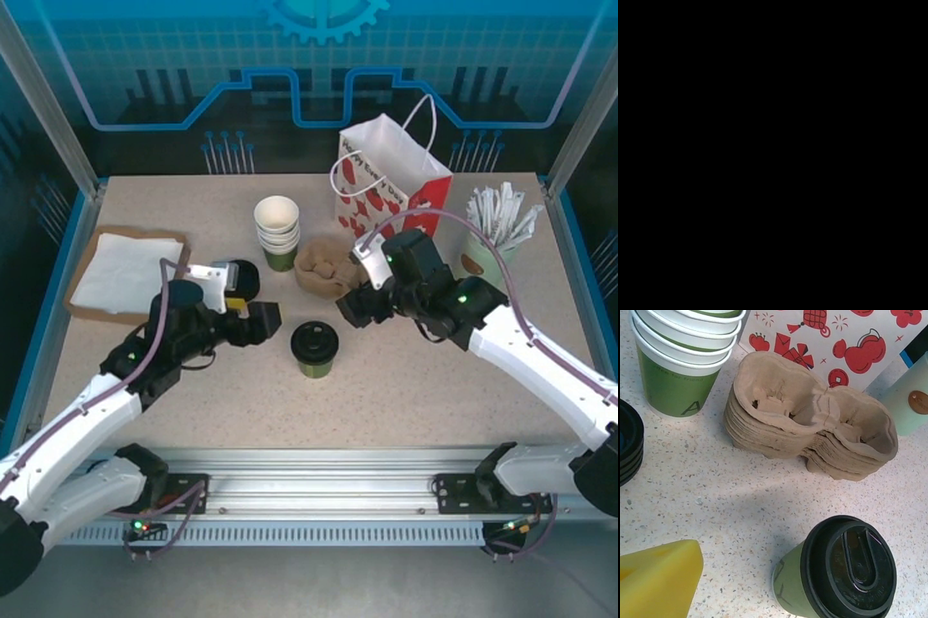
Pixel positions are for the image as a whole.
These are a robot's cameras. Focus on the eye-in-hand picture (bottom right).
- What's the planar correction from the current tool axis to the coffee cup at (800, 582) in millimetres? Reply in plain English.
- Move the gripper 12 mm left and 101 mm down.
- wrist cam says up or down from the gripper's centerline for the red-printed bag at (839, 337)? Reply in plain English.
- Nudge it up.
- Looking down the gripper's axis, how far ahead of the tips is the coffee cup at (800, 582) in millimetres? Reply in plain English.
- It's 65 mm.
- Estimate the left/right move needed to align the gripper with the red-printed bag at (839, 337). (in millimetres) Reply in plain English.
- 30 mm right, roughly.
